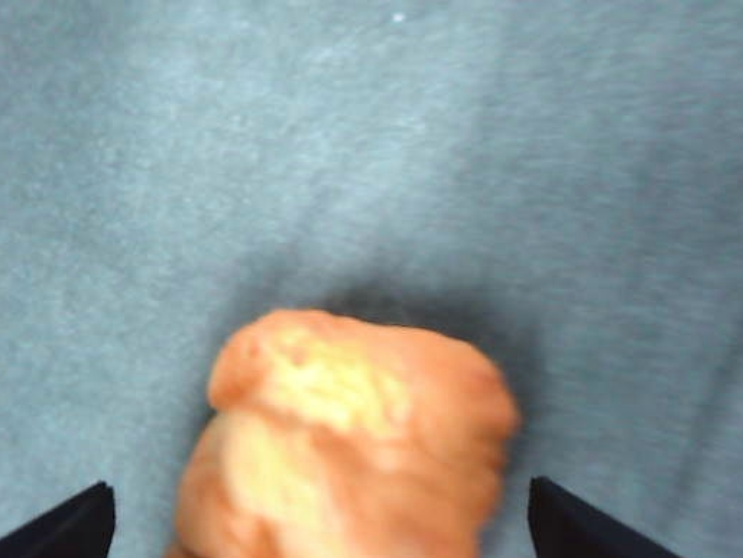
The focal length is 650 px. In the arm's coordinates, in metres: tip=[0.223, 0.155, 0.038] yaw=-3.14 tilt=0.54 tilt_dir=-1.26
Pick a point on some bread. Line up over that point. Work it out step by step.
Bread: at (338, 506)
Spot straight below the gripper: (326, 501)
Offset right in the picture ≈ 0.005 m
Offset up in the picture ≈ 0.001 m
Picture right, in the arm's axes = (cos(yaw), sin(yaw)) = (cos(-3.14), sin(-3.14)) = (-1.000, -0.002)
Picture up, in the arm's axes = (-sin(yaw), cos(yaw)) = (0.002, -1.000)
Move = offset right × picture right + offset up × picture up = 0.005 × (-1.000, -0.002) + 0.001 × (0.002, -1.000) = (-0.005, -0.001) m
Target = tip + move = (0.223, 0.155) + (-0.005, -0.001) = (0.218, 0.154) m
Distance to move = √((-0.005)² + (-0.001)²) = 0.005 m
Lined up already (within 0.02 m)? 0.005 < 0.02, so yes
